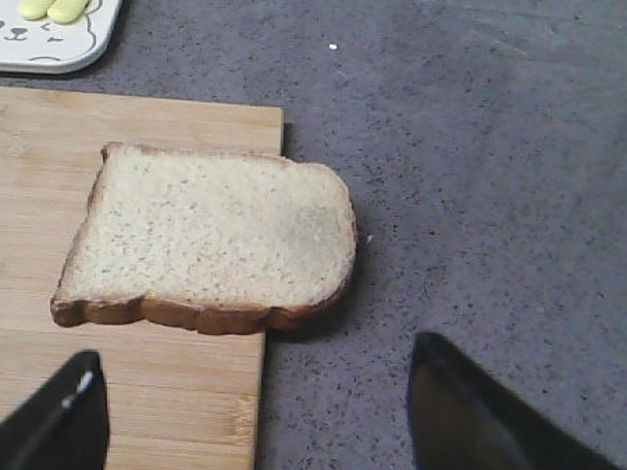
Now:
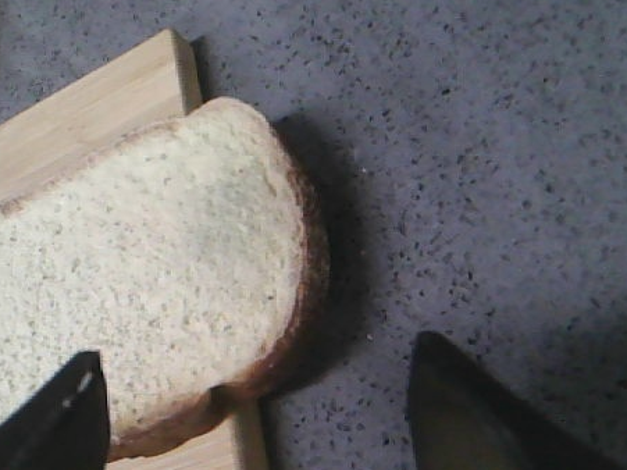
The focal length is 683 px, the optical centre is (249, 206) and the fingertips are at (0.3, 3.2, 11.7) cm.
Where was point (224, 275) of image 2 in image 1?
[297, 255]
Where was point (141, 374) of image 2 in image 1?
[226, 282]
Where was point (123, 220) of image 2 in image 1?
[235, 197]
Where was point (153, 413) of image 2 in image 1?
[230, 305]
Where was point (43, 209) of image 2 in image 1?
[176, 164]
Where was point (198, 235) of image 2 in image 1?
[286, 228]
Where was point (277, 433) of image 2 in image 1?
[271, 360]
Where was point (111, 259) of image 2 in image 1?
[221, 214]
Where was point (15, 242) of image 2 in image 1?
[148, 173]
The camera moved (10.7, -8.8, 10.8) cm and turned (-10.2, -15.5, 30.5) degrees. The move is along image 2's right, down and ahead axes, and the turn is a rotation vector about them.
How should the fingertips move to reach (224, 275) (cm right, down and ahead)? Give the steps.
Same point in image 1: (297, 255)
Lens distortion: small
Corrected for the turn = (297, 255) rotated by (10.2, 15.5, -30.5) degrees = (470, 53)
Shift in x = 470 - 224 = 246 px
Pixels from centre = 470 - 249 = 221 px
Depth = (focal length · move right - pixels from centre · move ahead) / shift = (683 · 10.7 - 221 · 10.8) / 246 = (7308.1 - 2386.8) / 246 = 4921.3 / 246 = 20.0 cm
Right of the camera = (x - centre x) · depth / focal length = (224 - 249) · 20.0 / 683 = -0.7 cm
Down from the camera = (y - centre y) · depth / focal length = (275 - 206) · 20.0 / 683 = 2.0 cm
Offset = (right, down, depth) - fingertips = (-0.7, 2.0, 20.0) - (0.3, 3.2, 11.7) = (-1.0, -1.2, 8.3) cm
Between the fingers? no
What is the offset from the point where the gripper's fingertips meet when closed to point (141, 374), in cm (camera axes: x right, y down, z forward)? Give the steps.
Same point in image 1: (226, 282)
Lens distortion: small
Corrected for the turn = (226, 282) rotated by (10.2, 15.5, -30.5) degrees = (416, 117)
Shift in x = 416 - 141 = 275 px
Pixels from centre = 416 - 249 = 167 px
Depth = (focal length · move right - pixels from centre · move ahead) / shift = (683 · 10.7 - 167 · 10.8) / 275 = (7308.1 - 1803.6) / 275 = 5504.5 / 275 = 20.0 cm
Right of the camera = (x - centre x) · depth / focal length = (141 - 249) · 20.0 / 683 = -3.2 cm
Down from the camera = (y - centre y) · depth / focal length = (374 - 206) · 20.0 / 683 = 4.9 cm
Offset = (right, down, depth) - fingertips = (-3.2, 4.9, 20.0) - (0.3, 3.2, 11.7) = (-3.5, 1.7, 8.3) cm
Between the fingers? no
